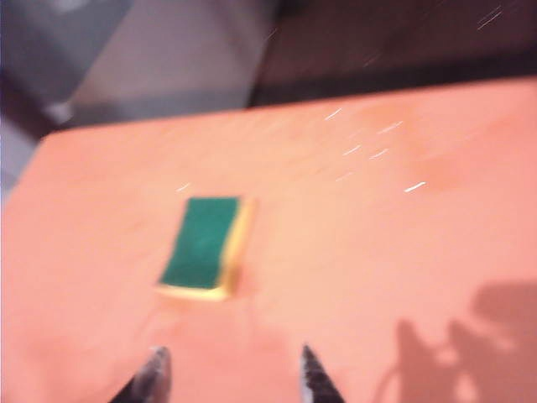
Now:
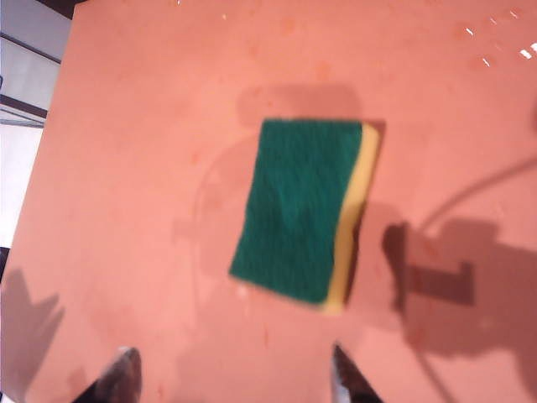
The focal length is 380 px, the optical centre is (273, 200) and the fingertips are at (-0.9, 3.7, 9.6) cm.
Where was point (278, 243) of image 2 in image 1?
[190, 263]
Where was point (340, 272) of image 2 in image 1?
[228, 276]
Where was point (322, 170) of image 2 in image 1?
[220, 223]
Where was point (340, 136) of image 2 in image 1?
[233, 205]
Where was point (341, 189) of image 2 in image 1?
[231, 231]
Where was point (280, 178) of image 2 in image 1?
[195, 228]
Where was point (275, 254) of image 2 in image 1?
[188, 269]
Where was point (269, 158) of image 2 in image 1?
[189, 218]
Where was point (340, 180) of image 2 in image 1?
[230, 227]
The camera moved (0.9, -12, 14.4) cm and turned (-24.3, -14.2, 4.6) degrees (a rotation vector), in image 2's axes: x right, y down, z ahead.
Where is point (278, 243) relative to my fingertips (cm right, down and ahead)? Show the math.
Match in image 1: (190, 263)
Lens distortion: small
With the camera's turn undone = (190, 263) rotated by (24.3, 14.2, -4.6) degrees = (285, 101)
Disparity in y = 101 - 243 = -142 px
Pixels from centre = 101 - 200 = -99 px
Depth = (focal length * move down - pixels from centre * move ahead) / disparity = (380 * (-12) - (-99) * 14.4) / (-142) = (-4560 - (-1425.6)) / (-142) = -3134.4 / (-142) = 22.1 cm
Right of the camera = (x - centre x) * depth / focal length = (278 - 273) * 22.1 / 380 = 0.3 cm
Down from the camera = (y - centre y) * depth / focal length = (243 - 200) * 22.1 / 380 = 2.5 cm
Offset = (right, down, depth) - fingertips = (0.3, 2.5, 22.1) - (-0.9, 3.7, 9.6) = (1.2, -1.2, 12.5) cm
Would closing now pinch that exact spot? no
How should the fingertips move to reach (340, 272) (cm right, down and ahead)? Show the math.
Match in image 1: (228, 276)
Lens distortion: small
With the camera's turn undone = (228, 276) rotated by (24.3, 14.2, -4.6) degrees = (324, 111)
Disparity in y = 111 - 272 = -161 px
Pixels from centre = 111 - 200 = -89 px
Depth = (focal length * move down - pixels from centre * move ahead) / disparity = (380 * (-12) - (-89) * 14.4) / (-161) = (-4560 - (-1281.6)) / (-161) = -3278.4 / (-161) = 20.4 cm
Right of the camera = (x - centre x) * depth / focal length = (340 - 273) * 20.4 / 380 = 3.6 cm
Down from the camera = (y - centre y) * depth / focal length = (272 - 200) * 20.4 / 380 = 3.9 cm
Offset = (right, down, depth) - fingertips = (3.6, 3.9, 20.4) - (-0.9, 3.7, 9.6) = (4.5, 0.2, 10.8) cm
Would closing now pinch that exact spot? no
